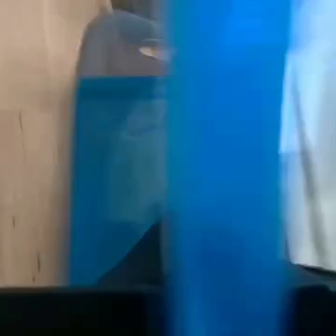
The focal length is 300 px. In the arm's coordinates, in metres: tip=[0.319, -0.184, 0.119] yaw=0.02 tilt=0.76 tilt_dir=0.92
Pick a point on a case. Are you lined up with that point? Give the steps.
Case: at (226, 160)
Where the gripper would land if lowered vertically: (87, 226)
Offset right in the image ≈ -0.021 m (measured parallel to the ground, though from here the point appears right of the landing spot)
Offset up in the image ≈ 0.010 m
Image right, in the arm's axes = (cos(yaw), sin(yaw)) = (cos(0.02), sin(0.02)) = (1.000, 0.020)
Image up, in the arm's axes = (-sin(yaw), cos(yaw)) = (-0.020, 1.000)
Move = offset right × image right + offset up × image up = -0.021 × (1.000, 0.020) + 0.010 × (-0.020, 1.000) = (-0.021, 0.010) m
New position = tip + move = (0.319, -0.184) + (-0.021, 0.010) = (0.298, -0.174) m
Length of the move = √((-0.021)² + 0.010²) = 0.023 m
Lined up (within 0.02 m)? 0.023 ≥ 0.02, so no
